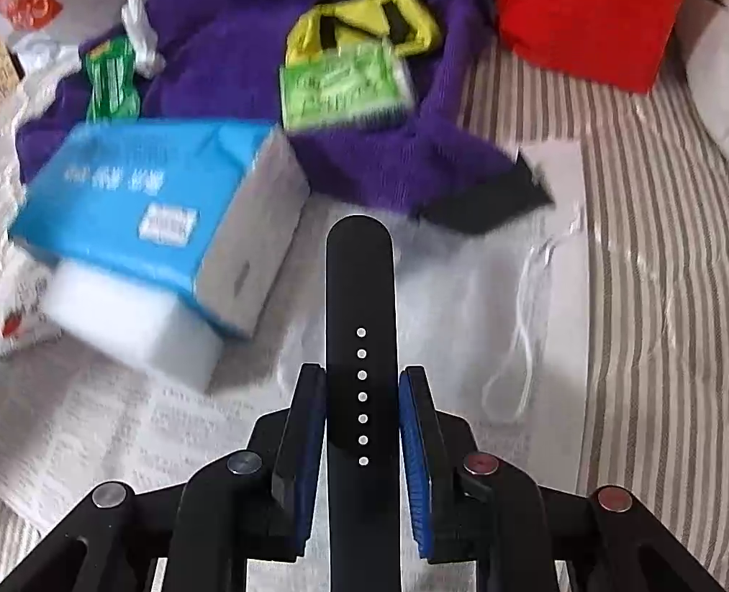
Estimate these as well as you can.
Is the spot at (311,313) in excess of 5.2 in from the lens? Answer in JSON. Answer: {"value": true}
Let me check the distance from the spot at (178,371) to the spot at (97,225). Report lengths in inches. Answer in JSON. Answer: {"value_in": 3.0}
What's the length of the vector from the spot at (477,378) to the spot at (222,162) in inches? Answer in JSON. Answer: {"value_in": 5.5}
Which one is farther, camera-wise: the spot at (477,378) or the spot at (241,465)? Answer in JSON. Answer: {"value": "spot at (477,378)"}
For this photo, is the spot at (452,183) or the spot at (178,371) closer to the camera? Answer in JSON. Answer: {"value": "spot at (178,371)"}
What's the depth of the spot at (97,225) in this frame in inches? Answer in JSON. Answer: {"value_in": 6.8}
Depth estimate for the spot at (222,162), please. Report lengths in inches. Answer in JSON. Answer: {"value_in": 6.8}
